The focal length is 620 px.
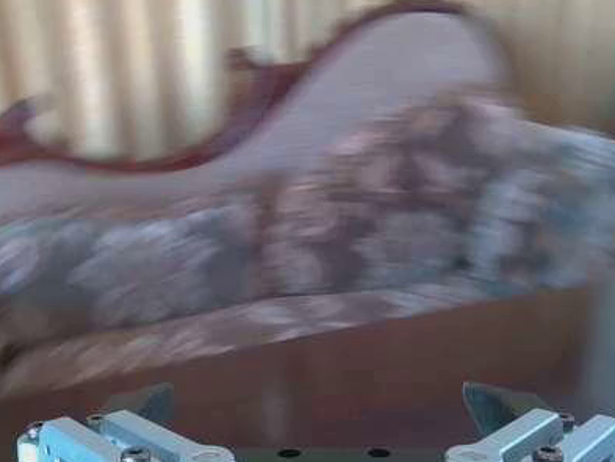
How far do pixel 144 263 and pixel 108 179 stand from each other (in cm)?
30.3

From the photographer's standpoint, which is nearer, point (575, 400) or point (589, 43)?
point (575, 400)

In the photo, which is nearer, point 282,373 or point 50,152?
point 282,373

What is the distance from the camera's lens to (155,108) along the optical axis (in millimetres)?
2106

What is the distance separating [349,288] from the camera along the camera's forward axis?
1.508 m

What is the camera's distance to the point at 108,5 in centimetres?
194.7

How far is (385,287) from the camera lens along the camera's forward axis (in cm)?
153.0

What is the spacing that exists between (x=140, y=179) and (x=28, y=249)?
1.238ft

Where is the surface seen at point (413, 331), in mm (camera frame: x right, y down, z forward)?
(95, 90, 555)

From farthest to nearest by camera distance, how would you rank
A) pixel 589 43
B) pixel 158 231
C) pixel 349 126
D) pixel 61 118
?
pixel 589 43
pixel 61 118
pixel 349 126
pixel 158 231

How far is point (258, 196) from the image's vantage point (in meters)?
1.560

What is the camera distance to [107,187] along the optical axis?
1.543 m

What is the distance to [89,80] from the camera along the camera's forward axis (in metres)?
1.994

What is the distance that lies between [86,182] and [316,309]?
25.84 inches

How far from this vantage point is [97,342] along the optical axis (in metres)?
1.330

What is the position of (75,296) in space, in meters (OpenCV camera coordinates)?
(-0.505, 0.143, 1.322)

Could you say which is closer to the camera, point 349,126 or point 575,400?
point 575,400

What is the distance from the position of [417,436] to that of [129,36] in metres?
1.871

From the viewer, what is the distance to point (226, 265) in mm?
1461

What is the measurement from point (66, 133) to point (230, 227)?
0.876 m

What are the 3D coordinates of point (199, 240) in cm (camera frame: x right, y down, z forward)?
(-25.4, 2.2, 144.4)

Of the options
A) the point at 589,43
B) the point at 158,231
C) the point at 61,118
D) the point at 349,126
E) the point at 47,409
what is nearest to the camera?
the point at 47,409

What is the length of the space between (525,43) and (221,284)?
177.5cm
